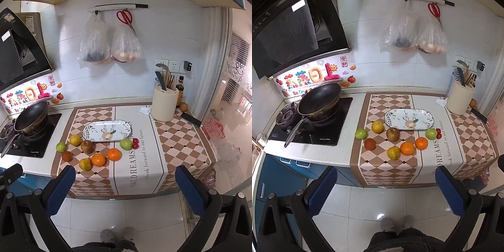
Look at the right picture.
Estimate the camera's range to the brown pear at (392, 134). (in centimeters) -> 54.3 cm
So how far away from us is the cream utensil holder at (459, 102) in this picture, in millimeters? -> 590 mm
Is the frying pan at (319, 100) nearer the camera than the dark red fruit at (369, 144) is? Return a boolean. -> False
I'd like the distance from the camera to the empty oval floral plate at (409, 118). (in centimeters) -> 65.4 cm
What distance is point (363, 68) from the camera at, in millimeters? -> 728 mm
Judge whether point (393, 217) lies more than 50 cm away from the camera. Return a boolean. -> True
